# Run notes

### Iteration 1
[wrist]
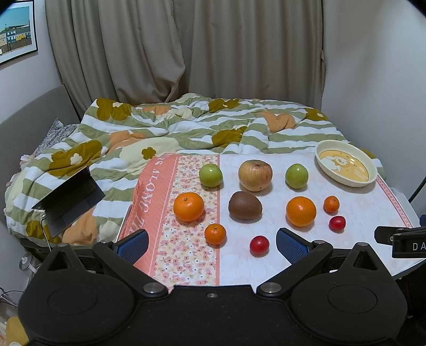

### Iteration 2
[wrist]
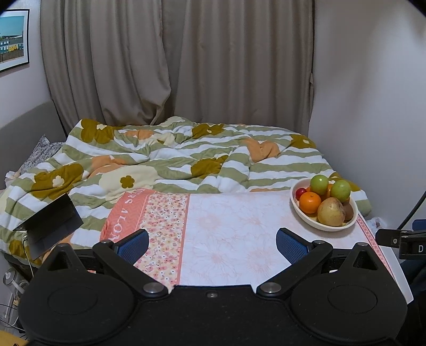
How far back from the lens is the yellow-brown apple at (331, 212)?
approx. 38.1 centimeters
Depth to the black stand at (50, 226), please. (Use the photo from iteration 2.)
approx. 63.7 centimeters
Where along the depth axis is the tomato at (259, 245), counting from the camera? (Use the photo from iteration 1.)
approx. 30.7 centimeters
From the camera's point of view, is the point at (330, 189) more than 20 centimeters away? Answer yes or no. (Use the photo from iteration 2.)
yes
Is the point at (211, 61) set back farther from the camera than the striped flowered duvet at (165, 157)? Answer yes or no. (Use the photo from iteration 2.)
yes
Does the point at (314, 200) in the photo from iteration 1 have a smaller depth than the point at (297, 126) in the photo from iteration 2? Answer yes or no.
yes
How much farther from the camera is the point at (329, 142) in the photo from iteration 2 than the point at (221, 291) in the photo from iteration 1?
111.7 centimeters
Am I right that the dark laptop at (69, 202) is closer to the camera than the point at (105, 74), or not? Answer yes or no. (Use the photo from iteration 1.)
yes
